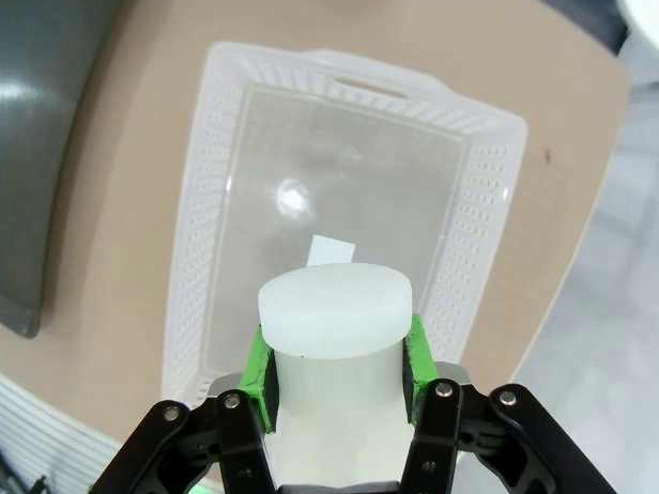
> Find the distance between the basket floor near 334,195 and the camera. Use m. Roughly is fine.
That's 0.31 meters.
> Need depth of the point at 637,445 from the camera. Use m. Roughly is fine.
It's 0.61 meters away.
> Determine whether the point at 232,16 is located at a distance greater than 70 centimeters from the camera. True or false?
False
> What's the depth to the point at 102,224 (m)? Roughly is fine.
It's about 0.31 meters away.
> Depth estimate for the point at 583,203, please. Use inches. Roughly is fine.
13 inches or so.
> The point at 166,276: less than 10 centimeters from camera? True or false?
False
